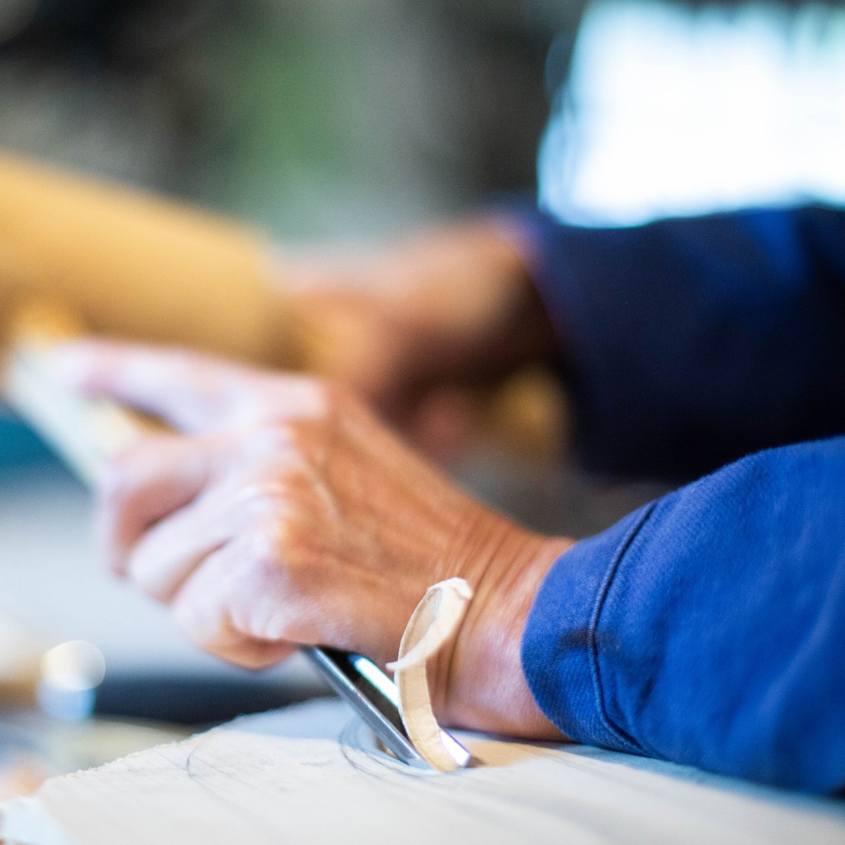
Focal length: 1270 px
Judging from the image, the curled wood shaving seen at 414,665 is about 6.3 cm long.
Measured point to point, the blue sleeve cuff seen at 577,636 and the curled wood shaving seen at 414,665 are 6.0 cm apart.
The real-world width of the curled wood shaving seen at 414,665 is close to 1.3 cm.
